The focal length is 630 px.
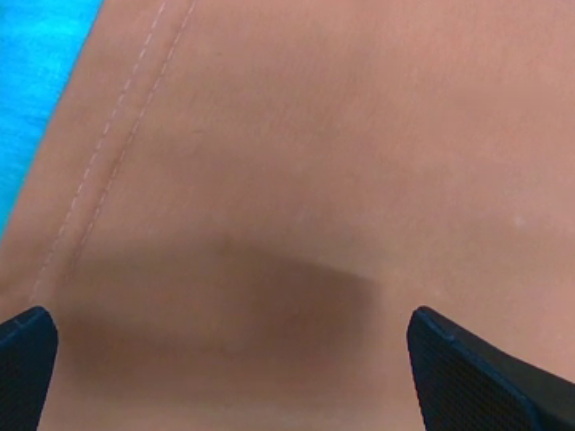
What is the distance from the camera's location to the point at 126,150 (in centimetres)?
15.1

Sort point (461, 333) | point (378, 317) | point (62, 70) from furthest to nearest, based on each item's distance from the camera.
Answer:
point (378, 317) → point (62, 70) → point (461, 333)

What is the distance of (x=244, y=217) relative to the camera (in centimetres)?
15.8

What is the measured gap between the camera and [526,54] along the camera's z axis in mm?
160

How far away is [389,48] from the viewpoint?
155 mm

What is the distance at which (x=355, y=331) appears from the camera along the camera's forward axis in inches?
6.56

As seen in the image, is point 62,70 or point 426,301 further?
point 426,301

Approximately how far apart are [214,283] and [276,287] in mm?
16

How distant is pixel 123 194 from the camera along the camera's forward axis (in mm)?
153

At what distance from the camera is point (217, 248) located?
0.158 metres

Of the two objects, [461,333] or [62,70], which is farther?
[62,70]

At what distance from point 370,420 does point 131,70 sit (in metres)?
0.112

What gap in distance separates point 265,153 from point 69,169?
48 millimetres

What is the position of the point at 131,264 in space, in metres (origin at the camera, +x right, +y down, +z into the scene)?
(-0.040, 0.013, 0.156)

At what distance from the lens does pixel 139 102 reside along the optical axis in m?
0.150

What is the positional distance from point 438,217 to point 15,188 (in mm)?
107

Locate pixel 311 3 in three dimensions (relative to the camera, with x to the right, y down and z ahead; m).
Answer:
(0.006, -0.050, 0.151)

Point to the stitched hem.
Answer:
(139,94)
